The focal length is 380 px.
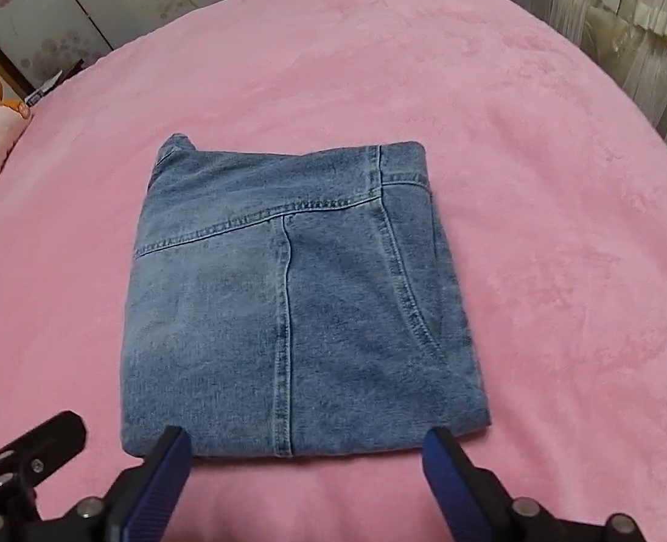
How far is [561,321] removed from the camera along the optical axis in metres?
0.245

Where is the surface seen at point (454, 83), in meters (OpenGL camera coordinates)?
(0.157, 0.245, -0.420)

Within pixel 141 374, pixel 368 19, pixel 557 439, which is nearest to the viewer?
pixel 557 439

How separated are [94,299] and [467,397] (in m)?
0.403

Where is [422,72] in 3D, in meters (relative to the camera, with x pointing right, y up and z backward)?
(0.123, 0.273, -0.447)

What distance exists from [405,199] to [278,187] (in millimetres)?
125

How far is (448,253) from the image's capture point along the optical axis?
288mm

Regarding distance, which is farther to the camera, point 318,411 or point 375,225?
point 375,225

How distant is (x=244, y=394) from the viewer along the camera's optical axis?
255 mm

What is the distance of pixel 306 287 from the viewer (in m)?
0.294

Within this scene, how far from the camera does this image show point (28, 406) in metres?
0.322

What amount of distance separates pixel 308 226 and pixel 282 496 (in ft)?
0.719

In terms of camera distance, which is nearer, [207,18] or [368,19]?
[368,19]

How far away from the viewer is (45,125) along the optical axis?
0.871m

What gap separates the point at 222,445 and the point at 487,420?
18.9 cm

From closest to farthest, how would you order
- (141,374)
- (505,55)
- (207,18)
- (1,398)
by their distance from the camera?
(141,374), (1,398), (505,55), (207,18)

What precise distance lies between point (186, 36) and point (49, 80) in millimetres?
1312

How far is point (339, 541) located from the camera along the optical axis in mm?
205

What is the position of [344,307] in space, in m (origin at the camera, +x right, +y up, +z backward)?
(0.009, -0.028, -0.283)

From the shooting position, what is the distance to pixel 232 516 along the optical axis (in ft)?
0.746

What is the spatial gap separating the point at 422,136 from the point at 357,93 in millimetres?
127

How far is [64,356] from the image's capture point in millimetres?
342

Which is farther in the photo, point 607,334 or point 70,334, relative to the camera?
point 70,334
